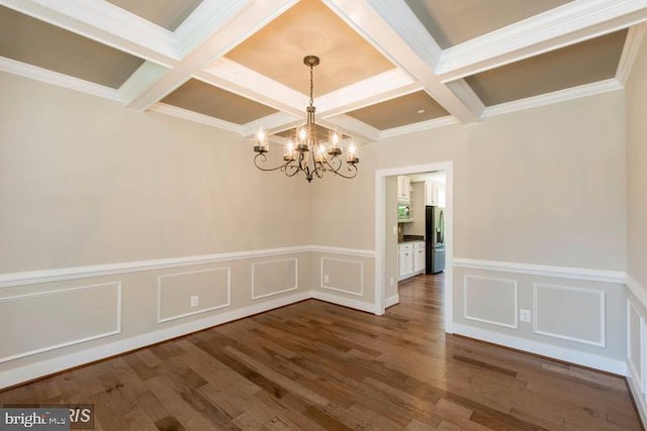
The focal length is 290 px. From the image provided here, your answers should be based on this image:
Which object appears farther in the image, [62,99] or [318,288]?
[318,288]

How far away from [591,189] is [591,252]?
23.9 inches

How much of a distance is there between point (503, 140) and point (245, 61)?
2838 millimetres

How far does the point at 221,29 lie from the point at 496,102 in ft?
9.33

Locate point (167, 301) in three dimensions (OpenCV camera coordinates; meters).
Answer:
(-1.81, 0.99, 3.30)

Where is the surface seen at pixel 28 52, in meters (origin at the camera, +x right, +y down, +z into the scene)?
(-2.30, -1.27, 2.22)

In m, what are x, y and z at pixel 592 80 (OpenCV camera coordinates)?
(2.46, -1.23, 2.60)

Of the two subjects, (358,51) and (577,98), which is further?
(577,98)

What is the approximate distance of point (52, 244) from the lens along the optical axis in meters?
2.57

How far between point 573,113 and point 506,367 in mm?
2566

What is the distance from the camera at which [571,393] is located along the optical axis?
2330 millimetres

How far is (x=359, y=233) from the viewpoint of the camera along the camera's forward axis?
175 inches

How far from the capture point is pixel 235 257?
3926 millimetres

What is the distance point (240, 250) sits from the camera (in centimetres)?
400

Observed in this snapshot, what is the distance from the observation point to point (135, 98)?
272cm

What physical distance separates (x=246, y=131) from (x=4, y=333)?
308 centimetres

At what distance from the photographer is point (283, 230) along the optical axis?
4574 millimetres

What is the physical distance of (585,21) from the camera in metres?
1.68

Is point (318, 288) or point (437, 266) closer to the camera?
point (318, 288)

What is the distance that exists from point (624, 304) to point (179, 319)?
4522 mm

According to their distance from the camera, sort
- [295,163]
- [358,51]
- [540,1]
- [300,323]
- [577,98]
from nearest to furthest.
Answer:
[540,1]
[358,51]
[577,98]
[300,323]
[295,163]

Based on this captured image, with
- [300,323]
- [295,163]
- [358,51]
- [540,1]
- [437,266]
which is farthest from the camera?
[437,266]

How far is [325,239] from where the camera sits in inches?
192
